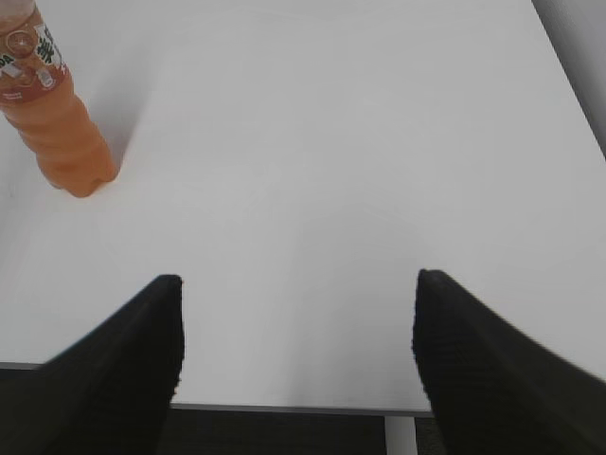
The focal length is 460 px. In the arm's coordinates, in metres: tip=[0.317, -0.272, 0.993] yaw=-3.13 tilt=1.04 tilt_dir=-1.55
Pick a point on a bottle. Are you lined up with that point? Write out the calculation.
Bottle: at (57, 122)
Spot straight below the gripper: (304, 449)
Offset right in the picture ≈ -0.190 m
Offset up in the picture ≈ 0.225 m
Picture right, in the arm's axes = (cos(yaw), sin(yaw)) = (cos(-3.13), sin(-3.13)) = (-1.000, -0.012)
Picture up, in the arm's axes = (-sin(yaw), cos(yaw)) = (0.012, -1.000)
Move = offset right × picture right + offset up × picture up = -0.190 × (-1.000, -0.012) + 0.225 × (0.012, -1.000) = (0.193, -0.223) m
Goal = tip + move = (0.317, -0.272) + (0.193, -0.223) = (0.510, -0.495) m
Distance to move = √(0.193² + (-0.223)²) = 0.295 m
Lined up (within 0.02 m)? 0.295 ≥ 0.02, so no
